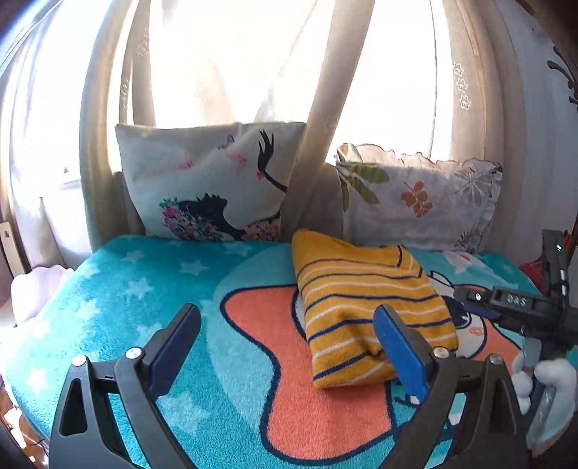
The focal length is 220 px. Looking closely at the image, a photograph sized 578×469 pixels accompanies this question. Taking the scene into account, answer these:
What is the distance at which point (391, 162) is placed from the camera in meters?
0.398

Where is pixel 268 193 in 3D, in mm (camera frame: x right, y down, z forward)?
(-32, -87, 392)

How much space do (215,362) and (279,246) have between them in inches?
11.30

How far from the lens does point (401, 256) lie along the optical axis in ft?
1.149

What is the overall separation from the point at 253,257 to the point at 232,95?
1.198 feet

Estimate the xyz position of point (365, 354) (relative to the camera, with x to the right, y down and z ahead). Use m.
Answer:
(0.081, 0.115, 0.197)

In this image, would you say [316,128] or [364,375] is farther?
[316,128]

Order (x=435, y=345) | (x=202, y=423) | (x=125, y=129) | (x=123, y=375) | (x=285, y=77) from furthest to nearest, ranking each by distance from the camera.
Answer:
(x=285, y=77) → (x=125, y=129) → (x=435, y=345) → (x=202, y=423) → (x=123, y=375)

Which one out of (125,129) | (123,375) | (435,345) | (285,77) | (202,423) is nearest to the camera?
(123,375)

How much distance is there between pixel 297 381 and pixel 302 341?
0.057 meters

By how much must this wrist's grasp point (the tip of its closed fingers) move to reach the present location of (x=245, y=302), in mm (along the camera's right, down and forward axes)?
(-61, 54, 184)

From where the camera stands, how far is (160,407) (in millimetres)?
153

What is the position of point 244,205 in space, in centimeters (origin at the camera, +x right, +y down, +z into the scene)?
(-7.7, -6.6, 39.6)

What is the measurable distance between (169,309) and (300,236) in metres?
0.260

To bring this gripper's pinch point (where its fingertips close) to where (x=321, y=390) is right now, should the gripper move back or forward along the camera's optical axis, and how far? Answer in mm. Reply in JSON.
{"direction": "forward", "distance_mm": 62}

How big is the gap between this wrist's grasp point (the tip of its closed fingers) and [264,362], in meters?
0.143

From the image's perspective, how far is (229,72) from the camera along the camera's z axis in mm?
376

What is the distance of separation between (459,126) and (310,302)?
0.567m

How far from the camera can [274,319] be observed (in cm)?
28.9

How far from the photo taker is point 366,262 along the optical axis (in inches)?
13.00

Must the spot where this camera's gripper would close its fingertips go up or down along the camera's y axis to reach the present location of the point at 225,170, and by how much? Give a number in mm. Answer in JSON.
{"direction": "up", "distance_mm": 154}

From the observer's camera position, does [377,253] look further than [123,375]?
Yes

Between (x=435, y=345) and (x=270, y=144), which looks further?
(x=270, y=144)

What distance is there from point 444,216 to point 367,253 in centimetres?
24.1

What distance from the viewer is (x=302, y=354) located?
239mm

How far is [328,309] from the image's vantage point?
230 millimetres

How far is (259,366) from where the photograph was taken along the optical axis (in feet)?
0.727
